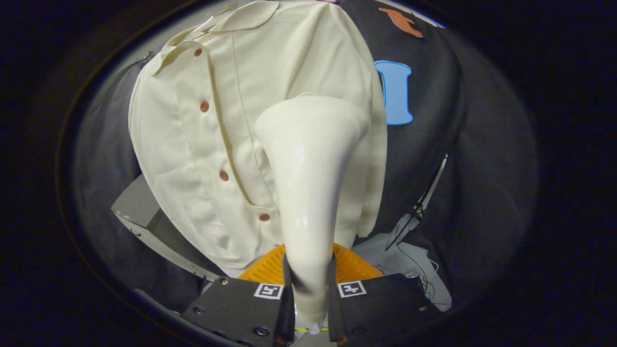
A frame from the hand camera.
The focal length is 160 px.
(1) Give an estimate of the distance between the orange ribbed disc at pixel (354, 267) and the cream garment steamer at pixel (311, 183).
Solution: 7.3 centimetres
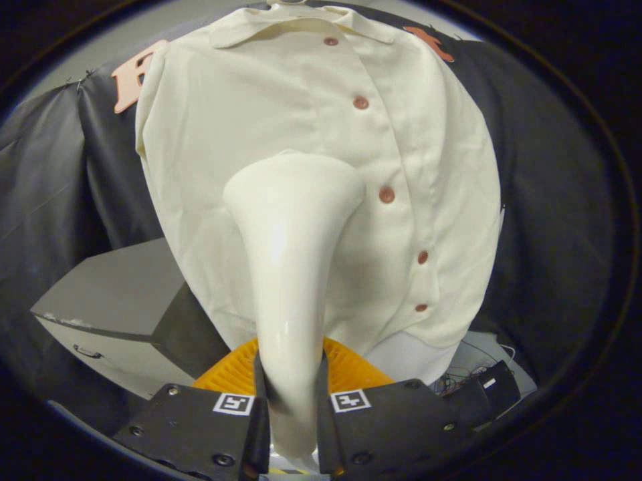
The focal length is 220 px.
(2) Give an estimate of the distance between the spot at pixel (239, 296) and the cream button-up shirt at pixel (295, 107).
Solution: 20.9 centimetres
